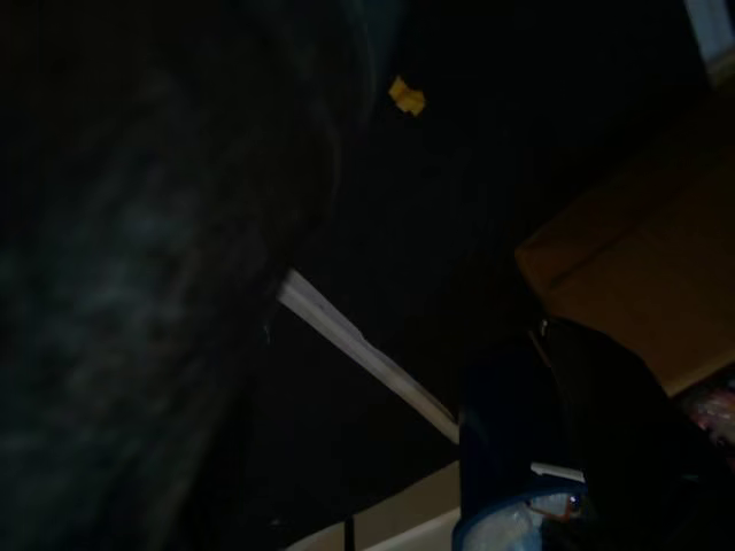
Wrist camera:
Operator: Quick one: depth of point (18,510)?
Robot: ~8.9 cm
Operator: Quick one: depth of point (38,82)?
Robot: ~9.3 cm
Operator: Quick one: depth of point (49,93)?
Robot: ~9.4 cm
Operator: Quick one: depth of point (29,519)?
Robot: ~9.0 cm
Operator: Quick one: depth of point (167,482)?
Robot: ~6.7 cm
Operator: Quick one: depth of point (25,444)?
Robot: ~9.2 cm
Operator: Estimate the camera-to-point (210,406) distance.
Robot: ~8.2 cm
